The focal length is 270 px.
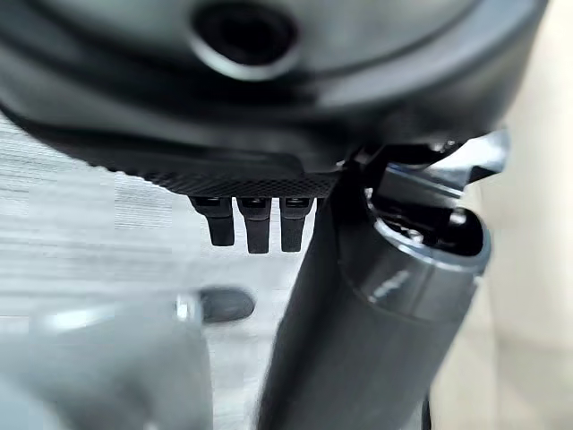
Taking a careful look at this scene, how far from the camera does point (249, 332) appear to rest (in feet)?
1.793

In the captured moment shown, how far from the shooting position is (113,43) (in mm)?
41

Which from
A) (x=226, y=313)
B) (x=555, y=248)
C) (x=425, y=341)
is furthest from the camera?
(x=226, y=313)

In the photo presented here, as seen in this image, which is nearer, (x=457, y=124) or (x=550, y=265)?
(x=457, y=124)

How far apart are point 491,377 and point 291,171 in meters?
0.628

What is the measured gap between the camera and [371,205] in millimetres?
63

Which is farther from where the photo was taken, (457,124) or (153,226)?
(153,226)

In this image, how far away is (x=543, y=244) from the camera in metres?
0.428

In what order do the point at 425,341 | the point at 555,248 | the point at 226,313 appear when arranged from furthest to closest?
1. the point at 226,313
2. the point at 555,248
3. the point at 425,341

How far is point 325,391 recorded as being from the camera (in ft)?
0.227

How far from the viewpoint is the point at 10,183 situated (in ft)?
1.554

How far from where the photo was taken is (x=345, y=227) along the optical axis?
0.063 m

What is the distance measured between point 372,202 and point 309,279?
2.6 cm

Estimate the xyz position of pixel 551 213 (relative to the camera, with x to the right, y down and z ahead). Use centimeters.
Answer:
(39.2, -1.8, 42.1)

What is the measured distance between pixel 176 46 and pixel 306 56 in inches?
0.80

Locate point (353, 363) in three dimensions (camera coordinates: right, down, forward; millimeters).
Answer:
(13, 33, 65)

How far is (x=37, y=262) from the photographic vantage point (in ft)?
1.557

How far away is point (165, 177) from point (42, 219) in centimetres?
58.8

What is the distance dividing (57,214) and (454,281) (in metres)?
0.638

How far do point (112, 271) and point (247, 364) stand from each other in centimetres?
31.0

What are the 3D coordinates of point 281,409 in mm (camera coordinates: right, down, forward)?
(-5, 53, 78)

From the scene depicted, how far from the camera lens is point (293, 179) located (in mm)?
76
